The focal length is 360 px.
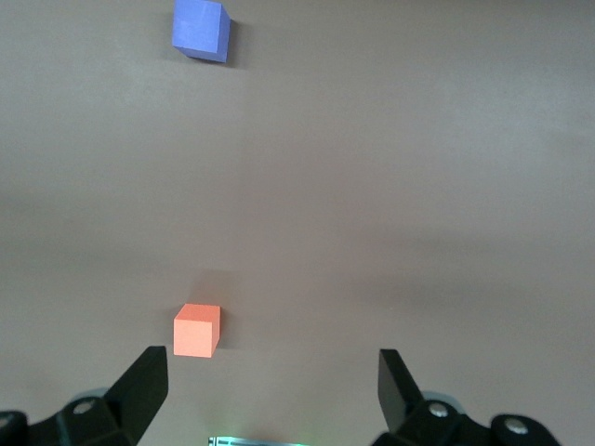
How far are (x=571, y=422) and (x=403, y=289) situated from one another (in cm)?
42.7

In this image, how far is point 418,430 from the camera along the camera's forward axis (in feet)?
0.317

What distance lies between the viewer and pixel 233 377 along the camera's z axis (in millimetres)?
648

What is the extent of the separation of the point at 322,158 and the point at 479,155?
246mm

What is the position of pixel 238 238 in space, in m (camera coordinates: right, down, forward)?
(-0.100, 0.023, 0.589)

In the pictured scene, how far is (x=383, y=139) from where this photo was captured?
21.80 inches

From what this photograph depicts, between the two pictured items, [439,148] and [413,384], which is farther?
[439,148]

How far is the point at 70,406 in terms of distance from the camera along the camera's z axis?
10.6 centimetres

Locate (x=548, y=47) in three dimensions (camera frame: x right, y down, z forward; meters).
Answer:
(0.366, -0.260, 0.524)

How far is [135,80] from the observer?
533mm

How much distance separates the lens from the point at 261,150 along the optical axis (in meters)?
0.557

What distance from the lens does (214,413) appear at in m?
0.666

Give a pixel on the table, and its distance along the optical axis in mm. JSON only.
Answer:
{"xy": [272, 367], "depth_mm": 643}

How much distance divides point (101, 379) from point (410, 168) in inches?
25.79

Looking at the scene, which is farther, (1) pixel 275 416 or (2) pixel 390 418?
(1) pixel 275 416

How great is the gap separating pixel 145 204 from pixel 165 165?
72 mm

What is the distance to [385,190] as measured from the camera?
572 millimetres

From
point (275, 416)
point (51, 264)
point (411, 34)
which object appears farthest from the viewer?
point (275, 416)
